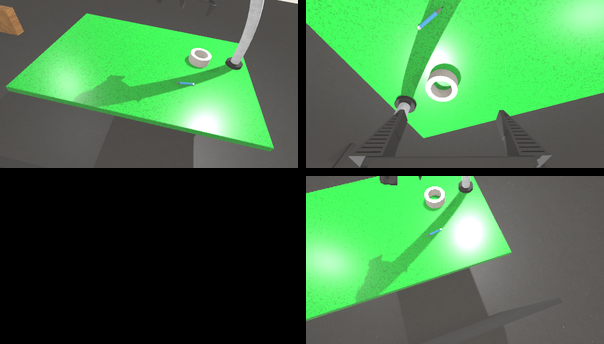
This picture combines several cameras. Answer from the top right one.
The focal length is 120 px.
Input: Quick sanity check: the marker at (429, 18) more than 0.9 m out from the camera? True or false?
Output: false
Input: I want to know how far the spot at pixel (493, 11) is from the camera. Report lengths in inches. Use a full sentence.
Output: The spot at pixel (493, 11) lies at roughly 13.5 in from the camera.
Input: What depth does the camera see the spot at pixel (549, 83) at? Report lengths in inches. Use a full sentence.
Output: The camera is separated from the spot at pixel (549, 83) by 18.5 in.
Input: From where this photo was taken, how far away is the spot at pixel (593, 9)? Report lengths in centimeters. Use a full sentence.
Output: Measured from the camera, the spot at pixel (593, 9) is 33.4 cm away.
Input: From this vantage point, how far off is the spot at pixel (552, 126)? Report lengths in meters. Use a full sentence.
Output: The distance between the lens and the spot at pixel (552, 126) is 1.682 m.
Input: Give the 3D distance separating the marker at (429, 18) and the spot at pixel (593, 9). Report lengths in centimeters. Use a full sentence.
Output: Taking depth into account, the marker at (429, 18) and the spot at pixel (593, 9) are 44.2 cm apart.
